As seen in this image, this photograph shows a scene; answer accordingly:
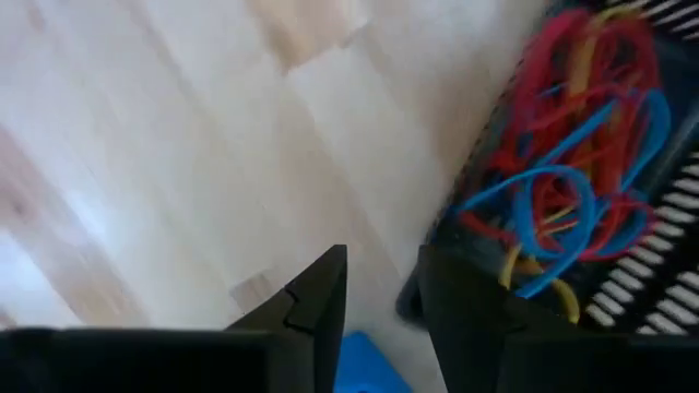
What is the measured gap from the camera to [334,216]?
0.592 feet

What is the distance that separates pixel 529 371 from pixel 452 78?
0.137 metres

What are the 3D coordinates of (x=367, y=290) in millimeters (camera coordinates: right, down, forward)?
(10, 49, 190)

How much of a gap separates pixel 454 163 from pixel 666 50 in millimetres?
98

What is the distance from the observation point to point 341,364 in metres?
0.173

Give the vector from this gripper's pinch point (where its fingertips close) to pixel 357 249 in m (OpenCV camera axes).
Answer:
(-0.006, 0.008, 0.075)

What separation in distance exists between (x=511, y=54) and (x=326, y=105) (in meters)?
0.086

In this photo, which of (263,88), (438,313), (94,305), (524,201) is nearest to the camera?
(438,313)

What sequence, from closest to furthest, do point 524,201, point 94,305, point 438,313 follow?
point 438,313
point 524,201
point 94,305

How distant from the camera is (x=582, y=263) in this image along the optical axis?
0.174 meters

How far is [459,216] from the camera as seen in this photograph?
0.532ft

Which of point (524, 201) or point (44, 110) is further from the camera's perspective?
point (44, 110)

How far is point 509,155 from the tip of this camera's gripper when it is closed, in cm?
7.2

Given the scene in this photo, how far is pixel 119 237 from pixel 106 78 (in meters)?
0.082

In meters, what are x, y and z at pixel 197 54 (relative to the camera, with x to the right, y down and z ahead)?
(-0.071, -0.068, 0.164)

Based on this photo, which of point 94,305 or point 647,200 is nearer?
point 647,200

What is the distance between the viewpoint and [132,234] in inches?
7.46

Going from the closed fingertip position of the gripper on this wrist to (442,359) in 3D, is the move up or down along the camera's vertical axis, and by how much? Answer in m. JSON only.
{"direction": "down", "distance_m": 0.020}

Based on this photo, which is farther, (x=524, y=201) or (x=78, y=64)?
(x=78, y=64)

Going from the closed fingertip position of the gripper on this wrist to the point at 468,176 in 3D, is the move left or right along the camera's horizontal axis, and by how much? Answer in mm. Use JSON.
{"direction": "right", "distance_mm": 40}

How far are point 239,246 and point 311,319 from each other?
13.6 centimetres

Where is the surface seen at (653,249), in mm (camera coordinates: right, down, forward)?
(136, 23, 157)

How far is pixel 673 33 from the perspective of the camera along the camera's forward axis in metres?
0.144

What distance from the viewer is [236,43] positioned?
162 millimetres

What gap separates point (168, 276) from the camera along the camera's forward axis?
0.195 metres

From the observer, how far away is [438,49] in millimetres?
158

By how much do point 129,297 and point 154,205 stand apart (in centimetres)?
5.9
